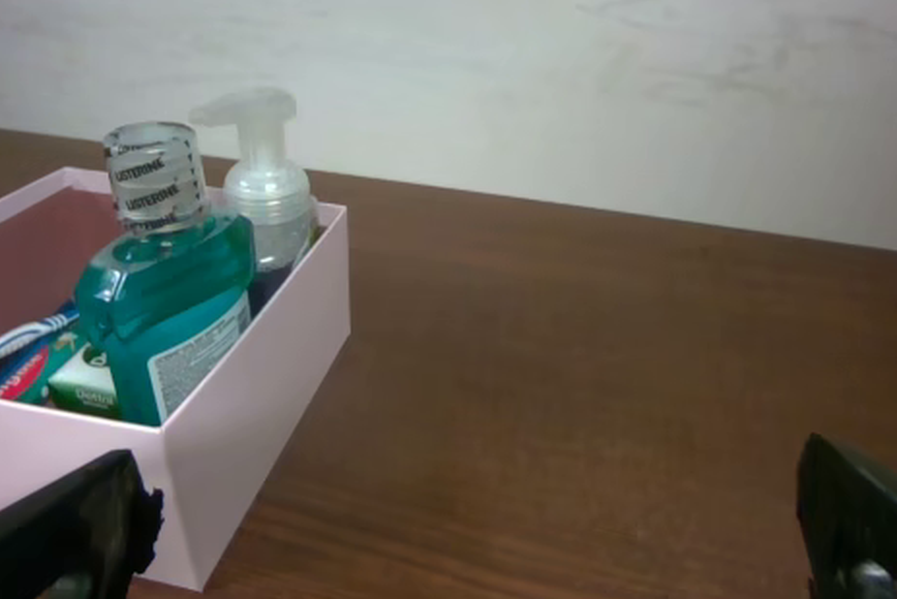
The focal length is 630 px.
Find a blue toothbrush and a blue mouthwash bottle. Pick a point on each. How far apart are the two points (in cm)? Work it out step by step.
Blue toothbrush: pixel (31, 332), depth ≈ 36.2 cm
Blue mouthwash bottle: pixel (161, 295), depth ≈ 23.5 cm
Difference across the image ≈ 13.7 cm
Depth difference = 36.2 - 23.5 = 12.7 cm
Straight-line distance = √(difference across the image² + depth difference²) = √(13.7² + 12.7²) = 18.7 cm
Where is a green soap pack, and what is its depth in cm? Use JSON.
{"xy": [84, 388], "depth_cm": 32.5}
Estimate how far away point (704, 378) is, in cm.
39.7
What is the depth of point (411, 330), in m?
0.426
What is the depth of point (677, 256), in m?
0.540
